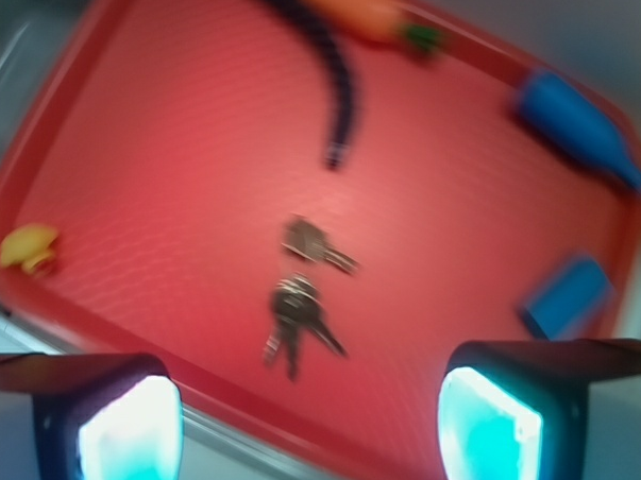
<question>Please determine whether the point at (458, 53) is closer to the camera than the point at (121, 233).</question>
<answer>No</answer>
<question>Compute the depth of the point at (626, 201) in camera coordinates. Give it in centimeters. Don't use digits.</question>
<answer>Twenty-eight centimetres</answer>
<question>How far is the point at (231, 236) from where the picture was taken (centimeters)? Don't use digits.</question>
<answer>Twenty-five centimetres</answer>
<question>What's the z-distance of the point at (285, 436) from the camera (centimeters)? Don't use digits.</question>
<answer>Twenty-two centimetres</answer>
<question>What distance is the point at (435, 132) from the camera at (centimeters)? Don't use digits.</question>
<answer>Twenty-seven centimetres</answer>
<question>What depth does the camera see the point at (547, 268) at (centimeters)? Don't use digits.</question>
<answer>Twenty-seven centimetres</answer>
